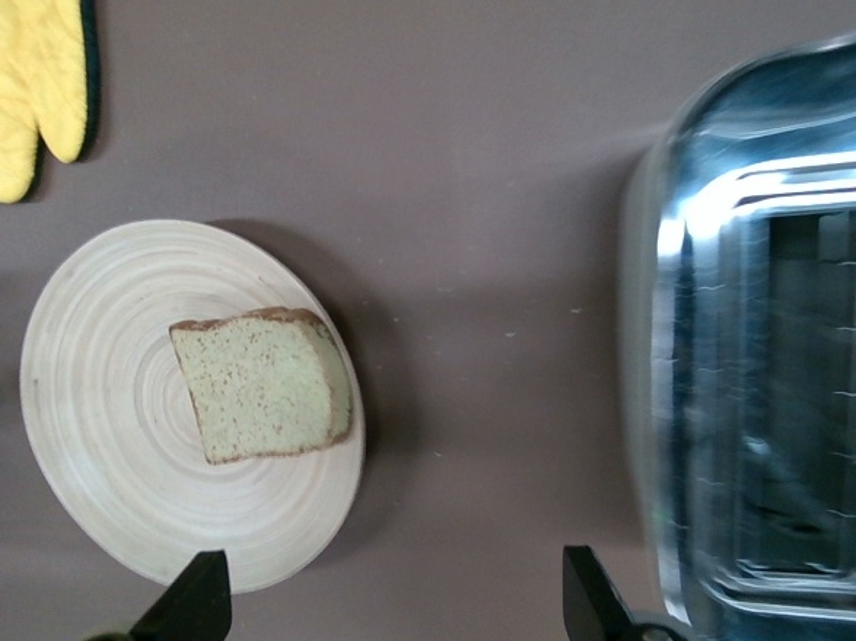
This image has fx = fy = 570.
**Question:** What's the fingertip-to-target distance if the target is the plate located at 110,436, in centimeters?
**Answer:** 41.3cm in a straight line.

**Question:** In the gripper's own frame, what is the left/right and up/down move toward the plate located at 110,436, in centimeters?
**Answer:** The sideways and vertical offset from the gripper's axis to the plate located at 110,436 is 26.3cm to the left and 4.9cm down.

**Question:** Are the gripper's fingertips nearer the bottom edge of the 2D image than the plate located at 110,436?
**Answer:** Yes.

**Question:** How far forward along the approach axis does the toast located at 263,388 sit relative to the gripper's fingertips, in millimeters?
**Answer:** 278mm.

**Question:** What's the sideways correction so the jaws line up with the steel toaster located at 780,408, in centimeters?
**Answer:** 14.5cm to the right to line up with the steel toaster located at 780,408.

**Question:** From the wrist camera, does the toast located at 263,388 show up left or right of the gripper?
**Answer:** Left.

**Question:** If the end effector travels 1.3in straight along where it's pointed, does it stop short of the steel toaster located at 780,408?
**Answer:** Yes.

